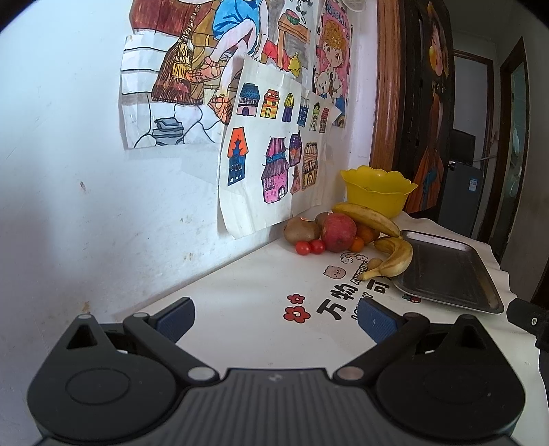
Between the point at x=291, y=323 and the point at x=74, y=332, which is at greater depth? point at x=291, y=323
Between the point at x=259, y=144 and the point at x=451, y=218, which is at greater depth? point at x=451, y=218
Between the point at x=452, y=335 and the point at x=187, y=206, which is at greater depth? point at x=187, y=206
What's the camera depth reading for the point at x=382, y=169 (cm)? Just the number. 73.5
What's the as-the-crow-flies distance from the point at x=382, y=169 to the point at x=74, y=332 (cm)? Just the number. 82.3
